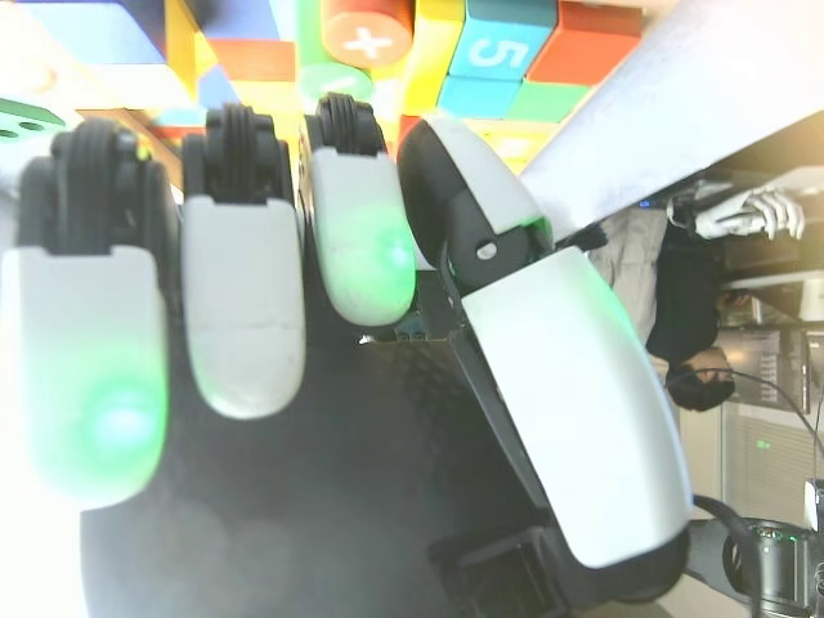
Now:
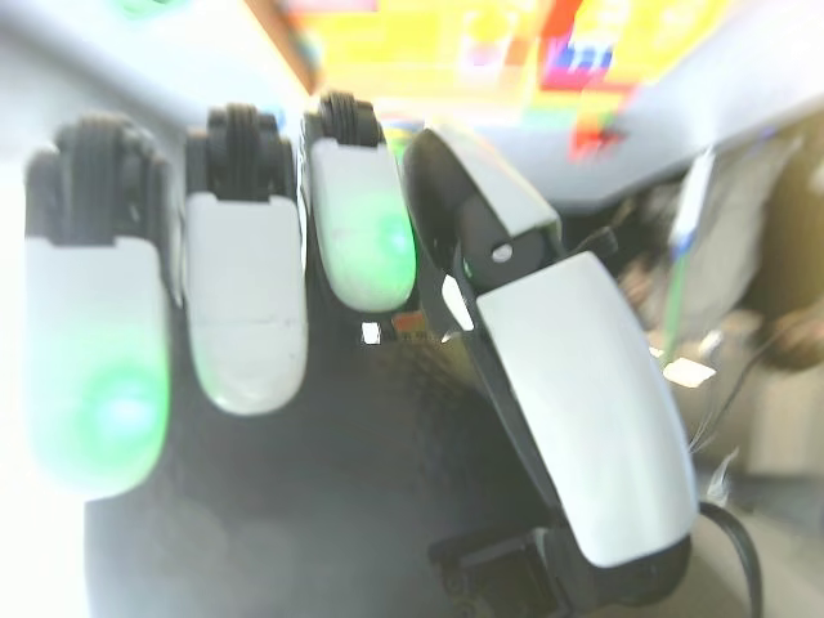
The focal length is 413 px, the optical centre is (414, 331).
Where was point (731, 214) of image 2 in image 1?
[628, 271]
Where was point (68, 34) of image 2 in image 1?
out of view
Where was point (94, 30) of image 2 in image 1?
out of view
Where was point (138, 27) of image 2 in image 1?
[10, 143]
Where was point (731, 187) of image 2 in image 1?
[625, 248]
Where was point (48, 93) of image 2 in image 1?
out of view
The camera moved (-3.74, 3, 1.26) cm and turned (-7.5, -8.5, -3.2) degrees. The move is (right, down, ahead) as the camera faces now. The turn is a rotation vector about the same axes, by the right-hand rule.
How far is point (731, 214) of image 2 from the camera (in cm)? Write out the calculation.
In image 1: (628, 271)
Lens distortion: too large to triangulate
Depth by eye ≈ 119.3 cm
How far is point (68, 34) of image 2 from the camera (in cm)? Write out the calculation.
In image 1: out of view, so can't triangulate
Depth by eye ≈ 26.6 cm
